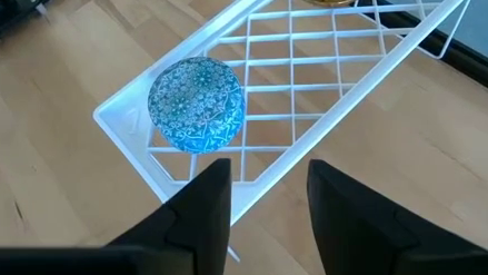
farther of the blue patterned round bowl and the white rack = The white rack.
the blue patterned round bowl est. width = 5.9 cm.
